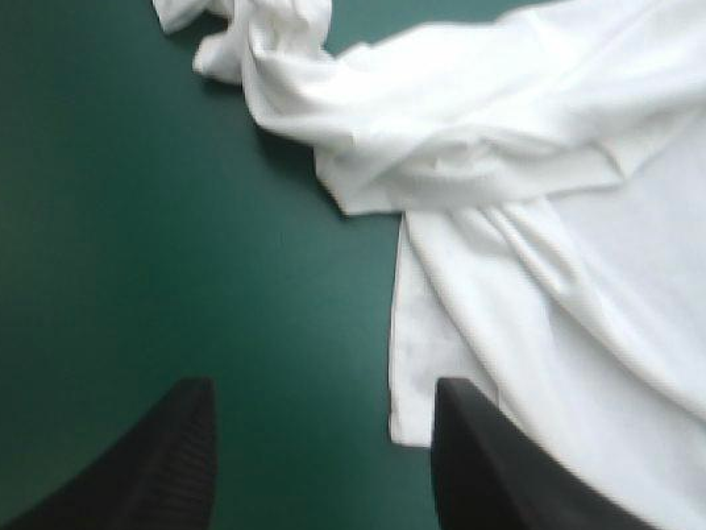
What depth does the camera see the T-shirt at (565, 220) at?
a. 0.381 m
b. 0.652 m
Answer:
a
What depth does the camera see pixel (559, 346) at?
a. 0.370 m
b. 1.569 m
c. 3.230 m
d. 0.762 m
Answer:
a
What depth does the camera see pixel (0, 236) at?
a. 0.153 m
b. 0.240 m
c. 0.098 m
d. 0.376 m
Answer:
d
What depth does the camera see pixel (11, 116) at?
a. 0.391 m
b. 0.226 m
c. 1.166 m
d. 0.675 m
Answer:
a
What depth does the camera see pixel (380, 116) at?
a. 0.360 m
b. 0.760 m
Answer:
a
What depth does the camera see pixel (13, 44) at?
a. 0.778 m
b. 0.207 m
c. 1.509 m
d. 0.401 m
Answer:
d
